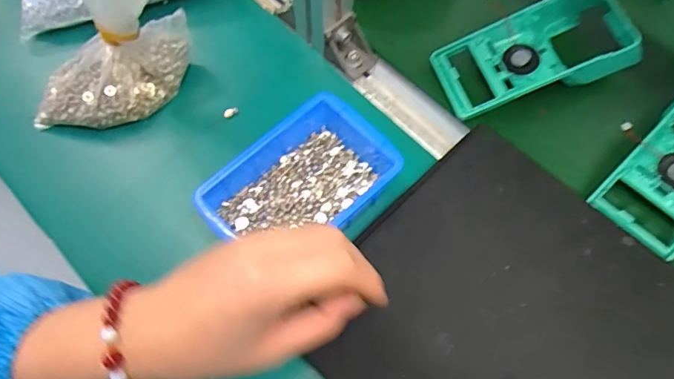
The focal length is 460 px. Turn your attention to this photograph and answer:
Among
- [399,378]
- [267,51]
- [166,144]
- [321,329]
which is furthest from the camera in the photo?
[267,51]

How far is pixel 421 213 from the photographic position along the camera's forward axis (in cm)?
36.7

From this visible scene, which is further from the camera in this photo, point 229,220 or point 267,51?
point 267,51

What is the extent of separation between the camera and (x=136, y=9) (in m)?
0.365

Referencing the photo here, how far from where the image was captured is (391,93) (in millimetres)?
456

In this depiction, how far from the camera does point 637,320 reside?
0.341 m

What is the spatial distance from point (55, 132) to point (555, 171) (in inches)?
18.38

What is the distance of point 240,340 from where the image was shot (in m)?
0.241

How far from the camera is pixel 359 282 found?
24.8 centimetres

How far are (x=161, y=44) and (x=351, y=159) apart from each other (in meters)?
0.209

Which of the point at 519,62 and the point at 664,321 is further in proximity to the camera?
the point at 519,62

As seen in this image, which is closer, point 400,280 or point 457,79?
point 400,280

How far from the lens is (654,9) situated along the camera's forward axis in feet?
1.766

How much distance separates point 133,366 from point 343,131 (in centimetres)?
25.5

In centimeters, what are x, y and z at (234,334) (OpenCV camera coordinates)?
(-5.4, 7.7, 23.8)

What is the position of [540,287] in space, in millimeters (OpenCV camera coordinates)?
(157, 76, 353)

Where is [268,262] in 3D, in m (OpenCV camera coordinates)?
(-0.034, 0.036, 0.228)

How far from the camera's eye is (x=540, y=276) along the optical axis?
35.7cm

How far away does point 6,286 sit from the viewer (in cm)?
27.2

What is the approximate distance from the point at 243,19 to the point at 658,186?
449mm

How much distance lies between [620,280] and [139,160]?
42.4cm

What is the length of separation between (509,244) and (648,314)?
4.32 inches

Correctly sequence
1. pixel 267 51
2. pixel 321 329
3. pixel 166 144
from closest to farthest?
pixel 321 329 < pixel 166 144 < pixel 267 51
